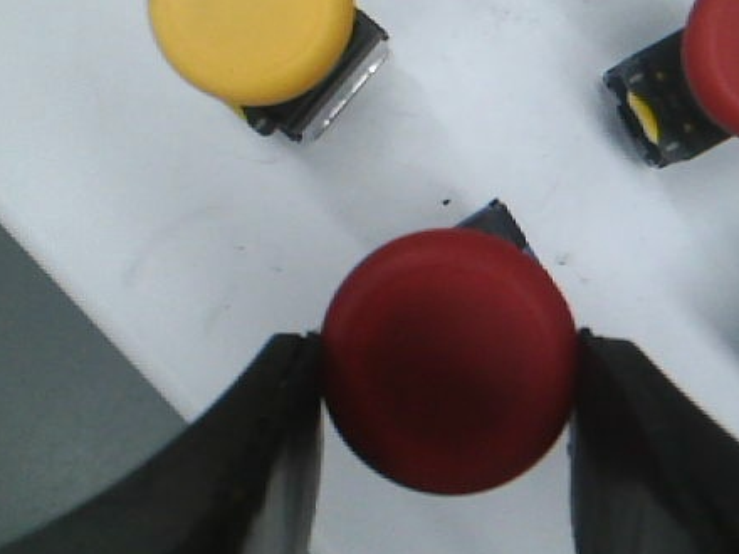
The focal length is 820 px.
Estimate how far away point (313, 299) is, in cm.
22.9
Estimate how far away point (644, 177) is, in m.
0.230
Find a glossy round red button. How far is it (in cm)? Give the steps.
Location: (450, 331)
Opposite edges: (446, 231), (454, 492)
Span in the image = √((454 - 446)² + (492 - 231)²) = 261 px
Real span ≈ 3.8 cm
Depth = focal length × real span / span in the image = 820 × 3.8 / 261 = 11.9 cm
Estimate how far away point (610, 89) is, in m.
0.226
